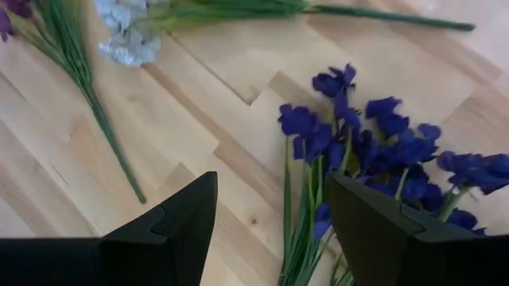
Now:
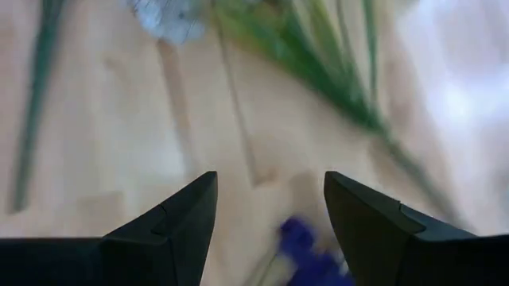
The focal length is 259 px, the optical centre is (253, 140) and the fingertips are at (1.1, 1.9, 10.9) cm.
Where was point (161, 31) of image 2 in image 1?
[139, 59]
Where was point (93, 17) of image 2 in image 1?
[103, 77]
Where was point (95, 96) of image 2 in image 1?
[136, 121]
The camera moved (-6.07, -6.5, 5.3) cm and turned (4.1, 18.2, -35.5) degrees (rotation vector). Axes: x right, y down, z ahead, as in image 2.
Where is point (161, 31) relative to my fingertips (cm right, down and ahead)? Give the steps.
Same point in image 1: (139, 59)
Lens distortion: small
Without the rotation = (139, 59) rotated by (-4.1, -18.2, 35.5) degrees = (113, -19)
Disparity in y = -19 - 31 = -50 px
Pixels from centre = -19 - 140 = -159 px
Depth = (focal length * move down - pixels from centre * move ahead) / disparity = (259 * (-6.5) - (-159) * 5.3) / (-50) = (-1683.5 - (-842.7)) / (-50) = -840.8 / (-50) = 16.8 cm
Right of the camera = (x - centre x) * depth / focal length = (161 - 253) * 16.8 / 259 = -6.0 cm
Down from the camera = (y - centre y) * depth / focal length = (31 - 140) * 16.8 / 259 = -7.1 cm
From the fingertips = (right, down, depth) - fingertips = (-6.0, -7.1, 16.8) - (1.1, 1.9, 10.9) = (-7.1, -9.0, 5.9) cm
If I closed now, would that point be between the fingertips? no
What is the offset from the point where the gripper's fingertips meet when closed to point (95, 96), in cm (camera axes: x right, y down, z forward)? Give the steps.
Same point in image 1: (136, 121)
Lens distortion: small
Without the rotation = (136, 121) rotated by (-4.1, -18.2, 35.5) degrees = (62, 32)
Disparity in y = 32 - 96 = -64 px
Pixels from centre = 32 - 140 = -108 px
Depth = (focal length * move down - pixels from centre * move ahead) / disparity = (259 * (-6.5) - (-108) * 5.3) / (-64) = (-1683.5 - (-572.4)) / (-64) = -1111.1 / (-64) = 17.4 cm
Right of the camera ~ -10.8 cm
Down from the camera ~ -3.0 cm
From the fingertips = (right, down, depth) - fingertips = (-10.8, -3.0, 17.4) - (1.1, 1.9, 10.9) = (-11.9, -4.9, 6.5) cm
If I closed now, would that point be between the fingertips? no
